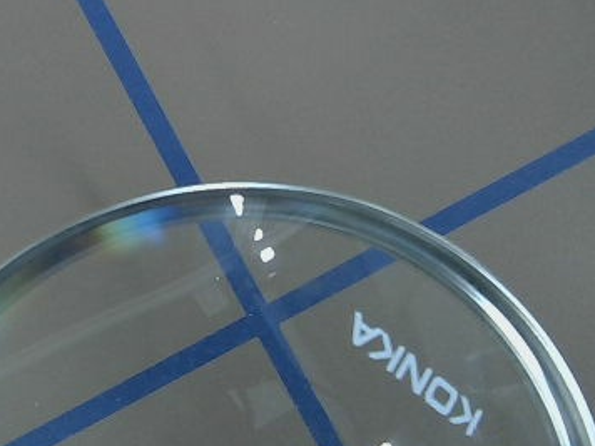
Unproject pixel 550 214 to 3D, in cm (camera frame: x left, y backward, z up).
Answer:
(-10.8, -35.0, 0.4)

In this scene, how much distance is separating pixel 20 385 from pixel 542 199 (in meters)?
0.239

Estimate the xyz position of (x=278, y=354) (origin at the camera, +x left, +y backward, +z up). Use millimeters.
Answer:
(9, -341, -57)

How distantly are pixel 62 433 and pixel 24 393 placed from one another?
24 millimetres

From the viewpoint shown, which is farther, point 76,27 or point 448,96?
point 448,96

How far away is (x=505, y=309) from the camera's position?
22.2 centimetres

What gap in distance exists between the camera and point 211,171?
13.06 inches

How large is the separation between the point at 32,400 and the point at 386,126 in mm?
193

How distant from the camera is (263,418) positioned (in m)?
0.342

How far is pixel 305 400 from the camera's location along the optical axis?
0.344 m

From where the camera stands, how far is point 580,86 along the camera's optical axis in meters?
0.347

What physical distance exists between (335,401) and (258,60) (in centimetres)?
15.1

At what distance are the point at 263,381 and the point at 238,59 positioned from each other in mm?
140

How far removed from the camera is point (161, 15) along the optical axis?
32.4 centimetres

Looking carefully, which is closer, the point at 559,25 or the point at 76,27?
the point at 76,27

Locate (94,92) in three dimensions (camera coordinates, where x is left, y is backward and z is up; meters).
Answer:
(0.087, -0.323, 0.056)

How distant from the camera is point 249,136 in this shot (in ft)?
1.091

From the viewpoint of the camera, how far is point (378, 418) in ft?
1.130

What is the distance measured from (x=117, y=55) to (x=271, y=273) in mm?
115

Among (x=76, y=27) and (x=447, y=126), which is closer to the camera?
(x=76, y=27)

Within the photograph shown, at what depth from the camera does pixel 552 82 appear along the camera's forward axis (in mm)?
346
